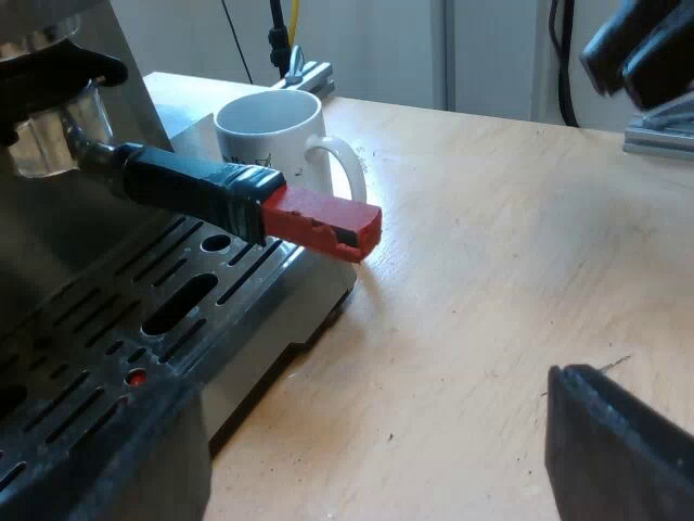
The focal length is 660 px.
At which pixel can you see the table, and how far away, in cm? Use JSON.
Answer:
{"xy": [488, 250], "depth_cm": 48.3}

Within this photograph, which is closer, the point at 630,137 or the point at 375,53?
the point at 630,137

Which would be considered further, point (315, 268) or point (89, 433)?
point (315, 268)

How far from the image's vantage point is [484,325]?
420 millimetres

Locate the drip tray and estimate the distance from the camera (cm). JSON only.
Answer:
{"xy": [140, 326], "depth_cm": 36.2}

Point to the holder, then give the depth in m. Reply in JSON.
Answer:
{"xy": [184, 182], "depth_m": 0.291}

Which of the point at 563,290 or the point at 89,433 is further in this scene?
the point at 563,290

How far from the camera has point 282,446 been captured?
1.178 ft

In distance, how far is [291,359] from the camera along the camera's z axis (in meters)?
0.411

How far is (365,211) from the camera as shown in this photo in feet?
0.845

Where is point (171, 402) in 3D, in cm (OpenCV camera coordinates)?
(-2.9, 2.0, 10.3)

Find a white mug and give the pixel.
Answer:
(271, 132)

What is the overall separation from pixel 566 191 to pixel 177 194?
0.348m

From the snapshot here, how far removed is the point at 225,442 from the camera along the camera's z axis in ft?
1.196

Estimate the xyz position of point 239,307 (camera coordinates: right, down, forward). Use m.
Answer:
(-0.065, 0.017, 0.367)

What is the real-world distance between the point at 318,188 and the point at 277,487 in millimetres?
242

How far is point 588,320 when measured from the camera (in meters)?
0.415

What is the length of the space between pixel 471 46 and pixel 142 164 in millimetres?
1058

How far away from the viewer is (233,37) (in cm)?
154.9

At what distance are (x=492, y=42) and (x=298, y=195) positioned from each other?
3.461 ft

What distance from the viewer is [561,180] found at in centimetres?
55.0
